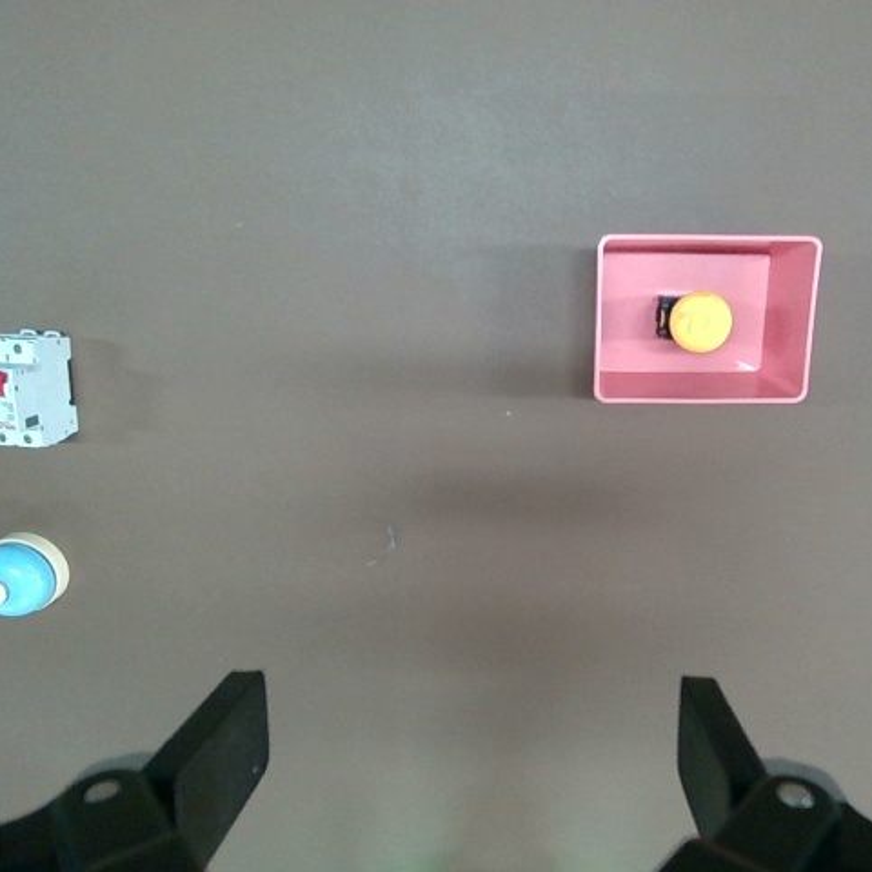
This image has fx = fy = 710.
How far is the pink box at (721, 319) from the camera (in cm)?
49.3
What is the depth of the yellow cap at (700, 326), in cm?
45.0
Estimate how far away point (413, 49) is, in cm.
47.6
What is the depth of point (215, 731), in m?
0.125
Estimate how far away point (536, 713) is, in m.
0.614
